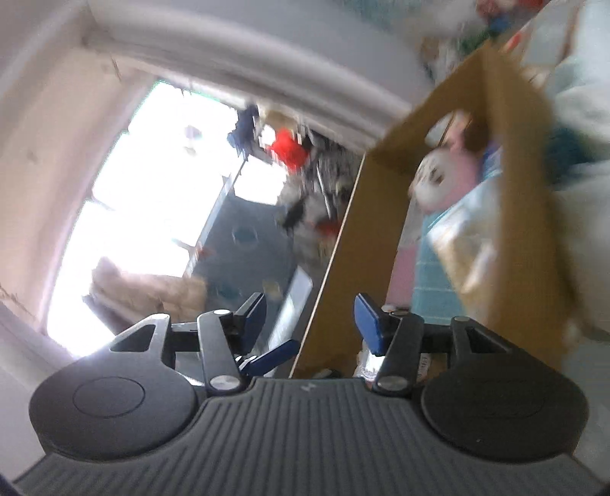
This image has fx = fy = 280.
Is point <95, 115> nearer than 4 ft to the camera or not? (yes/no)
Answer: No
What's the z-distance of point <132, 29> from the camera? Round it.
Answer: Approximately 4 ft
What's nearer the camera in this picture, point <103, 231> or point <422, 473>?
Answer: Point <422, 473>
Does point <79, 113> appear deeper in the image than point <215, 86>? (yes/no)
Answer: Yes
Guess how far point <460, 120> is from the lens. Round it.
Answer: Approximately 1 ft
Please determine how far apart point <132, 29> and point <422, 473> are. Round it.
Answer: Approximately 8 ft
